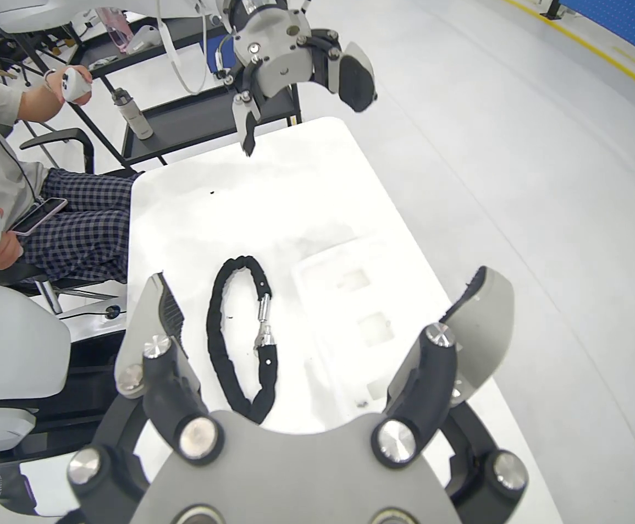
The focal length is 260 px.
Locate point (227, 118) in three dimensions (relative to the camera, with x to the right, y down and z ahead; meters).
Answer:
(-0.373, -0.586, 1.039)

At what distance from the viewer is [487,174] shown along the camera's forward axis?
1302mm

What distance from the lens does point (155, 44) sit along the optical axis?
0.763 m

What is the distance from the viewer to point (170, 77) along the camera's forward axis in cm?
192.5

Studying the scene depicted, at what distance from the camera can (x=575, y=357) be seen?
92.2 cm

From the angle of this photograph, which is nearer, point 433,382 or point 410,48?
point 433,382

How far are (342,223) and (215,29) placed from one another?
0.773m

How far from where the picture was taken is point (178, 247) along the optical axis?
22.23 inches

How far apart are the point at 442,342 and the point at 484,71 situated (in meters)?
2.314

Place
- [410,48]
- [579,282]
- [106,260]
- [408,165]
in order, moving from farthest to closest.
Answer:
[410,48] → [408,165] → [579,282] → [106,260]

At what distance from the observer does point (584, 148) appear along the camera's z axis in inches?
52.47

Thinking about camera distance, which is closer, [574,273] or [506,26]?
[574,273]

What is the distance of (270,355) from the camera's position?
0.446 meters

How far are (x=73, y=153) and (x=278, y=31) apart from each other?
2160 millimetres

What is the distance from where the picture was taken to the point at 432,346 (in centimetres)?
8.0

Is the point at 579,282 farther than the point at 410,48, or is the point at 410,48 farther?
the point at 410,48

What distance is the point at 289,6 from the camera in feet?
0.802

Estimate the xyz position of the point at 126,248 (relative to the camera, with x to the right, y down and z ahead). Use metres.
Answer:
(-0.511, -0.036, 0.667)

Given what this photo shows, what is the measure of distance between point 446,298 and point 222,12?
492 mm

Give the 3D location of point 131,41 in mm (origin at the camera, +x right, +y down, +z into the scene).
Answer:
(-607, -721, 770)

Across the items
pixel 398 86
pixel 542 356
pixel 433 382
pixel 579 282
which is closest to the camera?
pixel 433 382

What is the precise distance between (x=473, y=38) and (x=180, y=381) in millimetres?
2765

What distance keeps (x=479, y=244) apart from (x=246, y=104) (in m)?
1.181
